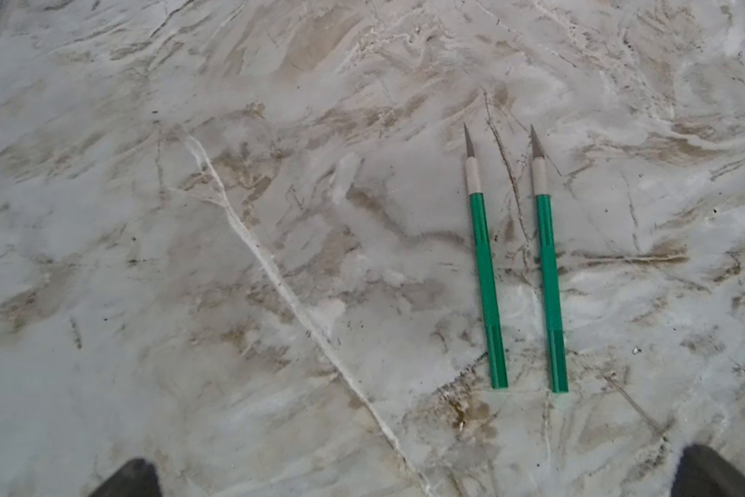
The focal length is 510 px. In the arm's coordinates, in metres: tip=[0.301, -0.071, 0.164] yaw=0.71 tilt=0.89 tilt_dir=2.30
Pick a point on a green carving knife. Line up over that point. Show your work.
Green carving knife: pixel (470, 164)
Where the gripper would land: (418, 454)
Gap right in the picture ~ 0.031 m
Gap up in the picture ~ 0.136 m
Picture right, in the arm's axes = (cos(yaw), sin(yaw)) = (cos(0.71), sin(0.71)) = (0.758, 0.652)
Picture up, in the arm's axes = (-sin(yaw), cos(yaw)) = (-0.652, 0.758)
Move = gap right * picture right + gap up * picture up = 0.031 * (0.758, 0.652) + 0.136 * (-0.652, 0.758) = (-0.065, 0.123) m
Target = tip + move = (0.301, -0.071) + (-0.065, 0.123) = (0.236, 0.052) m
Length of the move = sqrt((-0.065)**2 + 0.123**2) = 0.139 m
Already lined up (within 0.02 m)? 0.139 >= 0.02, so no
